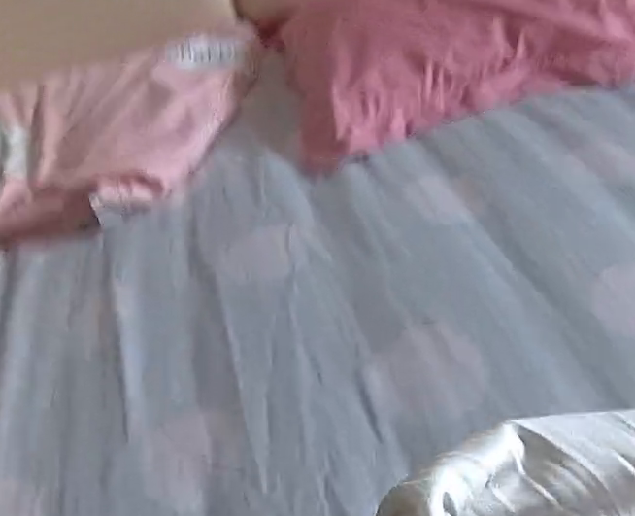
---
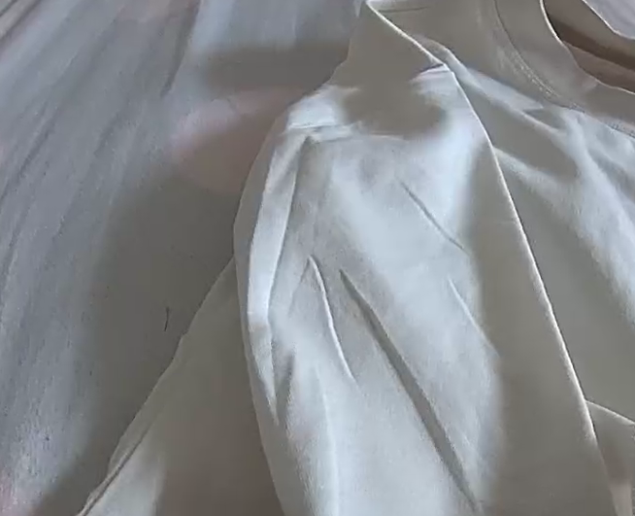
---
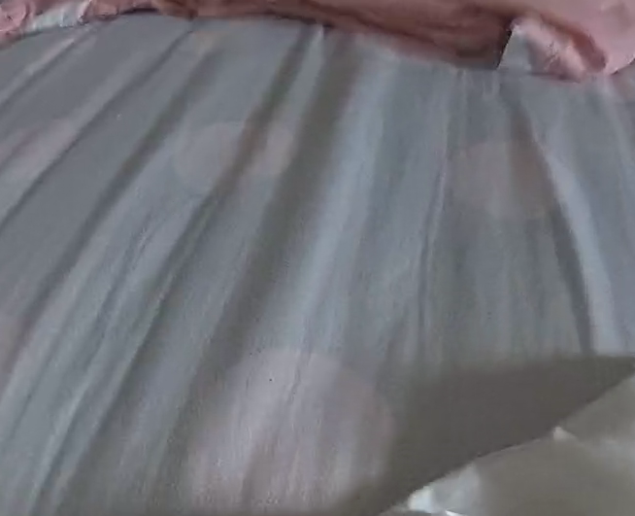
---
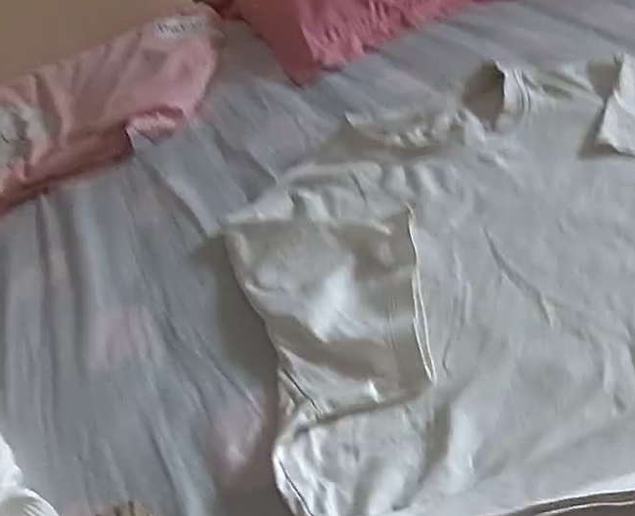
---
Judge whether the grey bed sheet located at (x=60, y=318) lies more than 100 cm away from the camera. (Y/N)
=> N
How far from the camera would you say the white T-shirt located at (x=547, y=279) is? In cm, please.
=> 39.6 cm
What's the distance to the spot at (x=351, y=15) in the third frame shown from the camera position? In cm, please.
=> 48.2 cm
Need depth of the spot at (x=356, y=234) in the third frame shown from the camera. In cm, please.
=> 28.0 cm
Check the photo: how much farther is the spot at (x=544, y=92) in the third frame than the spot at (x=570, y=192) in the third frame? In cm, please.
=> 9.6 cm
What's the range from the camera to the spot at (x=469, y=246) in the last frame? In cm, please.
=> 44.3 cm
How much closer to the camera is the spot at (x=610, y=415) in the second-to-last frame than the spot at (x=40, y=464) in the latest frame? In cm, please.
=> 23.1 cm
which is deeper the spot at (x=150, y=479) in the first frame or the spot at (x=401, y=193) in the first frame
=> the spot at (x=401, y=193) in the first frame
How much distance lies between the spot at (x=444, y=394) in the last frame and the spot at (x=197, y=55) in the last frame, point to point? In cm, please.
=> 69.9 cm
